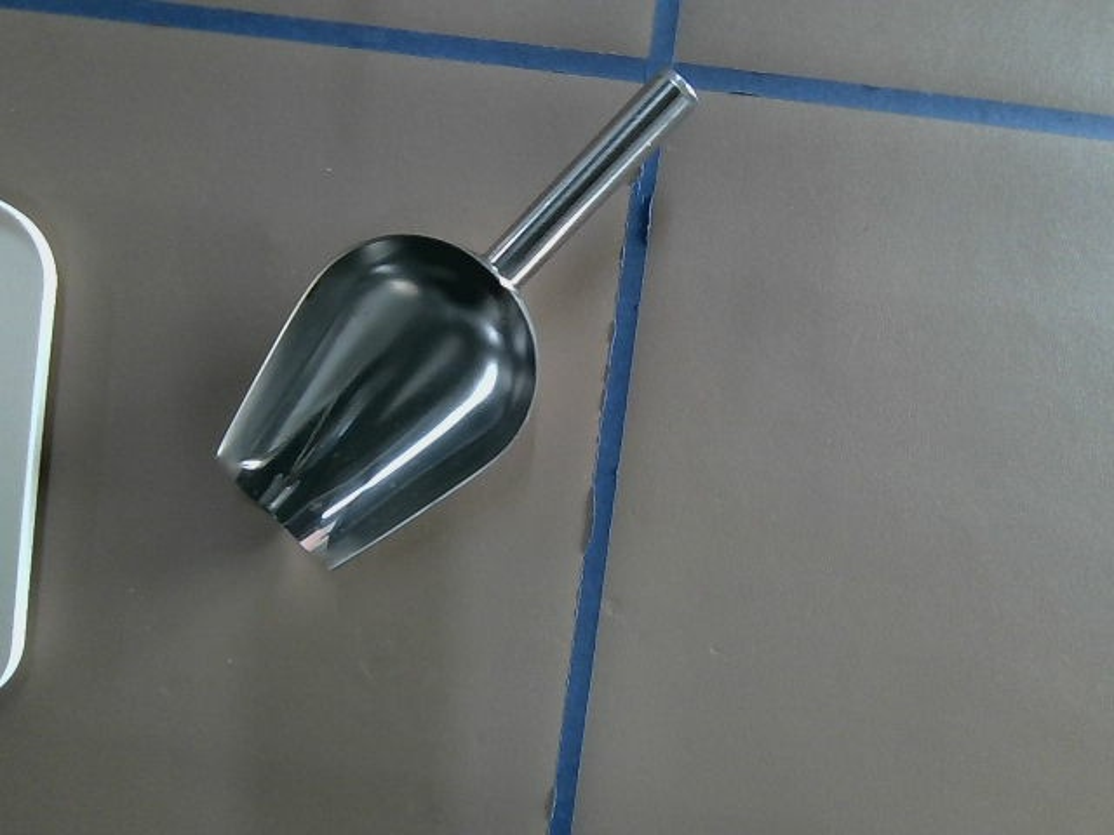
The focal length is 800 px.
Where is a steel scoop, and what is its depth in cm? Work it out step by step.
Position in the image: (392, 390)
Edges: (265, 507), (687, 85)
Size in the image = sqrt((687 - 265)**2 + (507 - 85)**2) = 597 px
Actual size ~ 23.5 cm
Distance = focal length * actual size / size in the image = 800 * 23.5 / 597 = 31.5 cm
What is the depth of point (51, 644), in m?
0.357
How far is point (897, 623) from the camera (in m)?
0.352
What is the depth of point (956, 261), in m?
0.342
